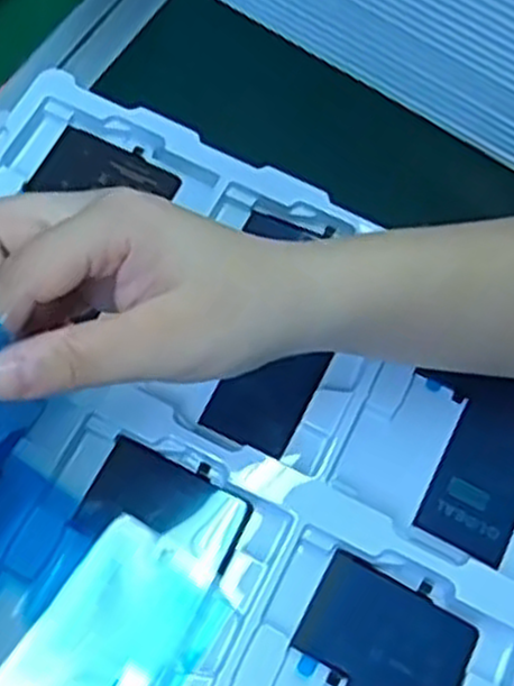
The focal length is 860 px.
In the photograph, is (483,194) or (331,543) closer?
(331,543)

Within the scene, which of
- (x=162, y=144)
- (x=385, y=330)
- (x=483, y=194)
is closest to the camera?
(x=385, y=330)

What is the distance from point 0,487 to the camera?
1.145 ft

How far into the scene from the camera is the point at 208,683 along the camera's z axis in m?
0.328

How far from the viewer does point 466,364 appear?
35.9 cm

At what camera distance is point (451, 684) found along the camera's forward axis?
0.341 m

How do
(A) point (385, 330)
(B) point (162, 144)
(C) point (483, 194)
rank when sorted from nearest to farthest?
(A) point (385, 330) → (B) point (162, 144) → (C) point (483, 194)

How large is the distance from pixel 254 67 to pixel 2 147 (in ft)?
0.622

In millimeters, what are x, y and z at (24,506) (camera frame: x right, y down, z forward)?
(-97, 68, 349)

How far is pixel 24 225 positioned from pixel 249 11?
0.929 ft

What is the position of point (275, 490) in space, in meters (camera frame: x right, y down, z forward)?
(0.007, 0.061, 0.358)

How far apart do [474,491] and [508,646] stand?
0.064 m

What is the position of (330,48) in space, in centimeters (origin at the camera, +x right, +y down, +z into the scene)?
(4.1, -16.8, 50.5)

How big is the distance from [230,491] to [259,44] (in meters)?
0.295

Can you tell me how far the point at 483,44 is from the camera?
0.448 m

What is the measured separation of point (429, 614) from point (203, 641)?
0.303 ft

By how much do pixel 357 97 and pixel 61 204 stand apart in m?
0.275

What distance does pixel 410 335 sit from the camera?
1.115ft

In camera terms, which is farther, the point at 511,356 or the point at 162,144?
the point at 162,144

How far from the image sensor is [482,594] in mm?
350

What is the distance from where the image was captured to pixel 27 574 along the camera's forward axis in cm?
34.2

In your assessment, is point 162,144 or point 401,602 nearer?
point 401,602

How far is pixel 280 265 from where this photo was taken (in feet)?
1.021
